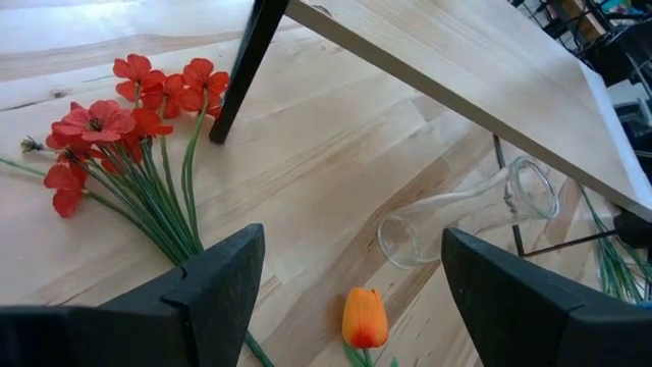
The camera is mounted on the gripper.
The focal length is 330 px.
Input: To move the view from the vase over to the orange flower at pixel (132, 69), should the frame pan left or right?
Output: left
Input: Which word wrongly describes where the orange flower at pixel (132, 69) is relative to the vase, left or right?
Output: right
